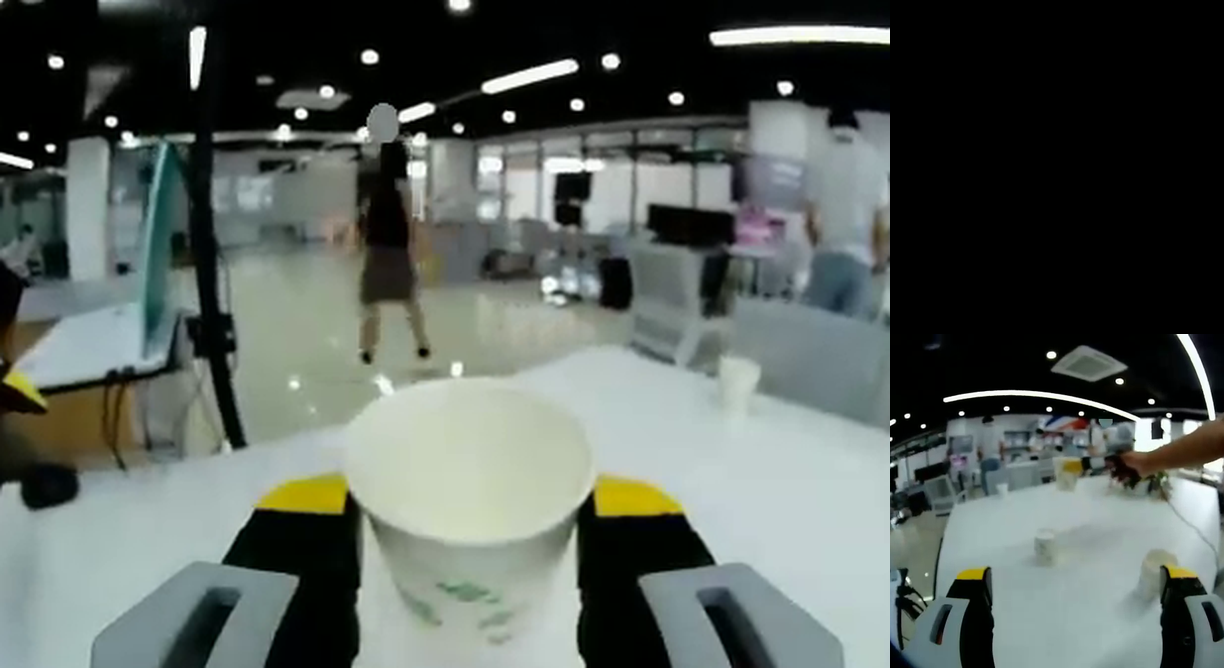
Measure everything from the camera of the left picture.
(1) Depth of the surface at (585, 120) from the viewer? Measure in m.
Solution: 5.01
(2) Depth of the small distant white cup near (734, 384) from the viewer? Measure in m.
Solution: 0.56
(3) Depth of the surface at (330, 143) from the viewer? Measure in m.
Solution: 5.46
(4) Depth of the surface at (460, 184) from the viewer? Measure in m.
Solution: 5.44
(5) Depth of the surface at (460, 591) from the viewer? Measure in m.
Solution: 0.10
